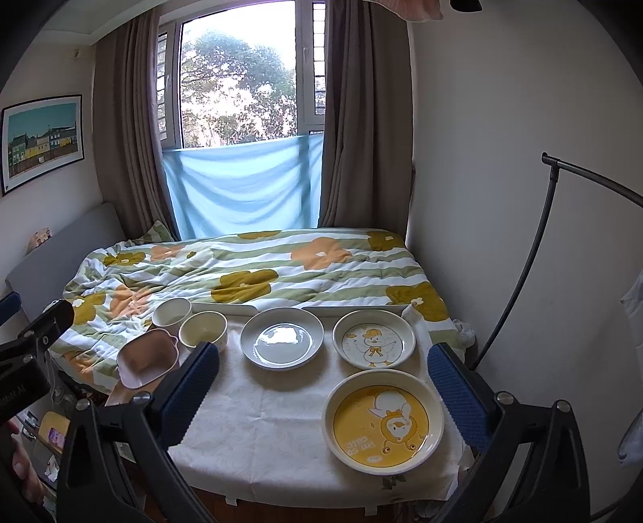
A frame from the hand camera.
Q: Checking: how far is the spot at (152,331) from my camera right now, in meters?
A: Roughly 0.436 meters
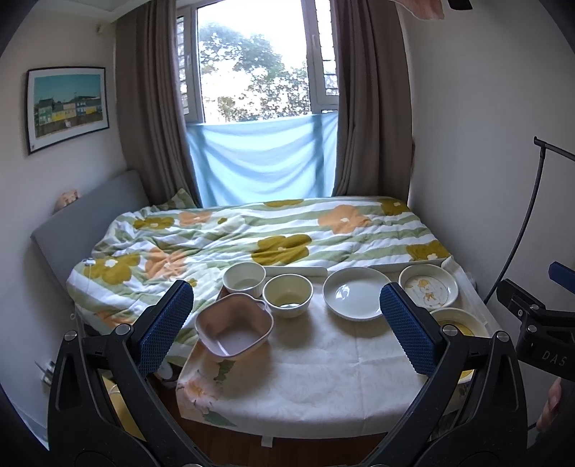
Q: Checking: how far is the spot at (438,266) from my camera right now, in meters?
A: Roughly 0.549 meters
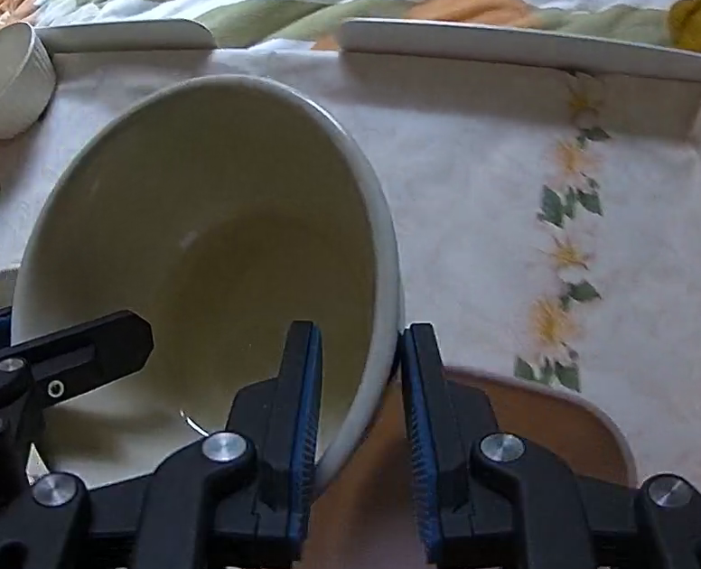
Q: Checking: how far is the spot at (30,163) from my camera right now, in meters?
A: Roughly 0.399 meters
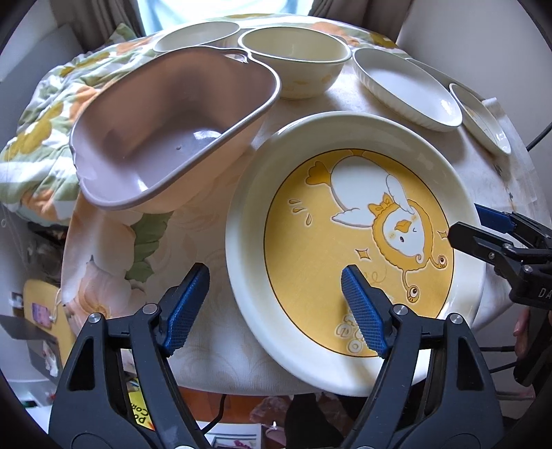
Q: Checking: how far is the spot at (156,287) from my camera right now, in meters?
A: Roughly 0.120 meters
